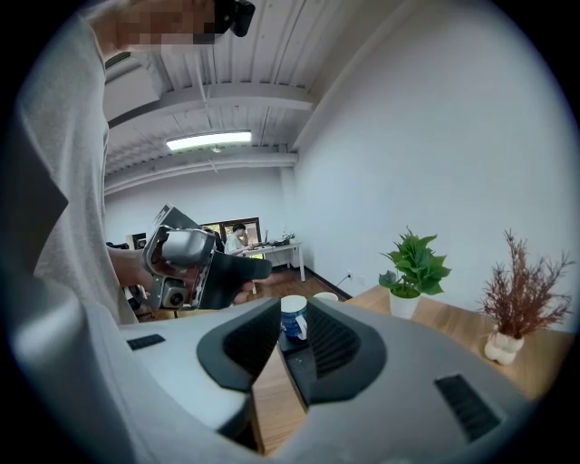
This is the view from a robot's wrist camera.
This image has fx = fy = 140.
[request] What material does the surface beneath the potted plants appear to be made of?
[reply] Wood or wood-effect laminate
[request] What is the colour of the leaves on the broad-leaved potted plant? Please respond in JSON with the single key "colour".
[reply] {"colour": "green"}
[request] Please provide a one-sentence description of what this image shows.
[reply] A wide-angle view from a gripper shows its two jaws near a small container, with potted plants on a surface to the right, a person holding another device on the left, and an office area in the background.
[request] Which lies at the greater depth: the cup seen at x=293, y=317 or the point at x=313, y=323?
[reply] cup seen at x=293, y=317
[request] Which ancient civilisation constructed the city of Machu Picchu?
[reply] The Inca civilisation
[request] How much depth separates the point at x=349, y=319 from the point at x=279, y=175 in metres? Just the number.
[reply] 3.224
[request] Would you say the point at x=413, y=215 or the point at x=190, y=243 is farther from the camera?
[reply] point at x=413, y=215
